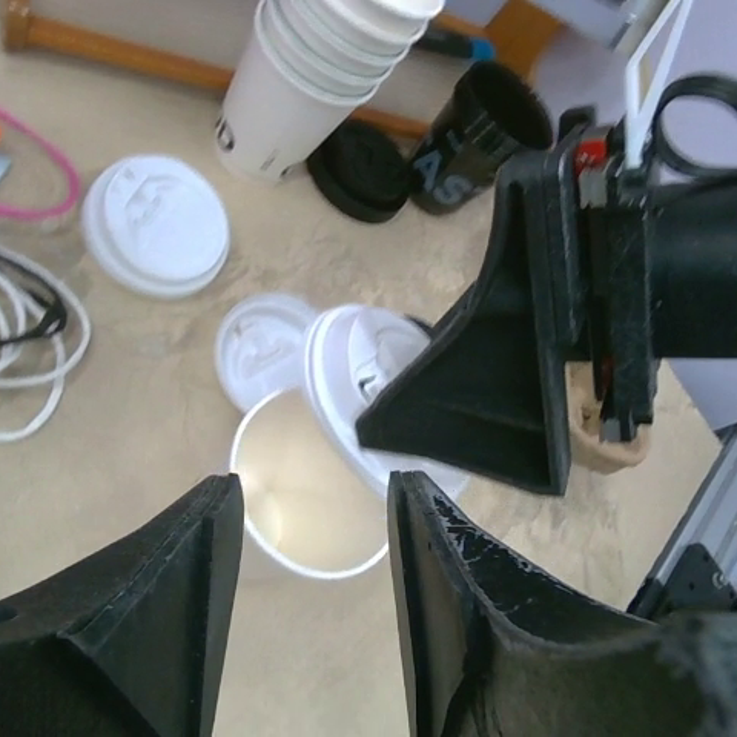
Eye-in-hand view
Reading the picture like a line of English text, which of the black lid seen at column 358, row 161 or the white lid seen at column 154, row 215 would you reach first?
the white lid
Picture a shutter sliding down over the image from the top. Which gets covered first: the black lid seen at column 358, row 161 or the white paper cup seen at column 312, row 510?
the black lid
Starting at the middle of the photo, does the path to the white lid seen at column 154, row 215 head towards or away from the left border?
towards
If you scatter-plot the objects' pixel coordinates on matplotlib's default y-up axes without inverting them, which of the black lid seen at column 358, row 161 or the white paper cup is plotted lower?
the black lid
